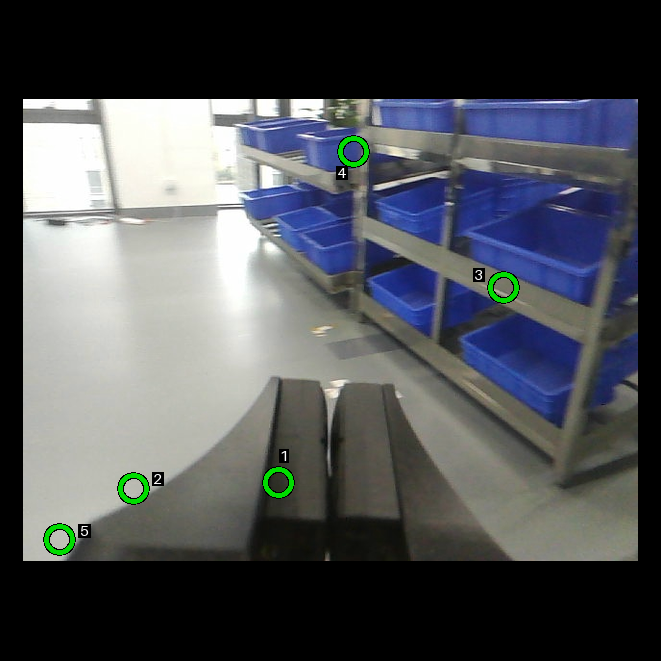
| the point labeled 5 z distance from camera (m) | 1.22 |
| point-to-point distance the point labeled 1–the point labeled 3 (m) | 1.51 |
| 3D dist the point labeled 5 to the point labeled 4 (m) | 1.87 |
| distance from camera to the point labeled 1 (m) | 0.09 |
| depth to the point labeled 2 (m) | 1.38 |
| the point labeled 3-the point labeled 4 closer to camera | point labeled 3 |
